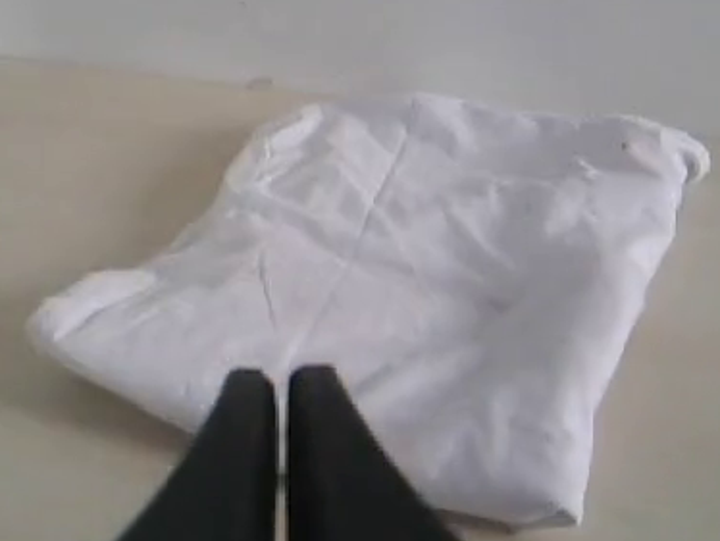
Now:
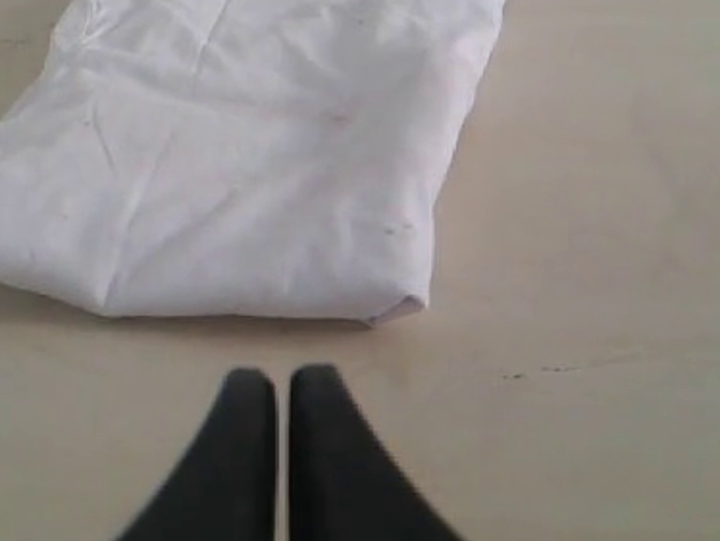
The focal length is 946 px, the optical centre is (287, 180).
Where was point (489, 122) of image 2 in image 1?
[653, 330]
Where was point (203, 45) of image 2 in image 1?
[369, 207]
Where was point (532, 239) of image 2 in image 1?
[693, 467]
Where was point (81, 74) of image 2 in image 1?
[250, 218]
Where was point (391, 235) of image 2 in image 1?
[550, 442]
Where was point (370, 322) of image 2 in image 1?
[517, 528]
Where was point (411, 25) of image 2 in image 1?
[581, 221]
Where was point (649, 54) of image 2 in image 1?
out of view
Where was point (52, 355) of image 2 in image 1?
hidden
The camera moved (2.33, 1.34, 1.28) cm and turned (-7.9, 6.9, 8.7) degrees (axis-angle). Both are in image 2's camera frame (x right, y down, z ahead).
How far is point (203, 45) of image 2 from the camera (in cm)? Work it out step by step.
Same point in image 1: (369, 207)
Lens distortion: small
With the camera's turn undone = (369, 207) rotated by (7.9, -6.9, -8.7) degrees = (248, 72)
Parallax in x = 248 − 203 = 45 px
Pixels from centre = 248 − 287 = -39 px
Depth = (focal length × move right − pixels from centre × move ahead) ÷ parallax = (946 × 2.33 − (-39) × 1.28) ÷ 45 = (2204.18 − (-49.92)) ÷ 45 = 2254.1 ÷ 45 = 50.1 cm
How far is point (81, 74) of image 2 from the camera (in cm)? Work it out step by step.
Same point in image 1: (250, 218)
Lens distortion: small
With the camera's turn undone = (250, 218) rotated by (7.9, -6.9, -8.7) degrees = (131, 101)
Parallax in x = 131 − 81 = 50 px
Pixels from centre = 131 − 287 = -156 px
Depth = (focal length × move right − pixels from centre × move ahead) ÷ parallax = (946 × 2.33 − (-156) × 1.28) ÷ 50 = (2204.18 − (-199.68)) ÷ 50 = 2403.86 ÷ 50 = 48.1 cm
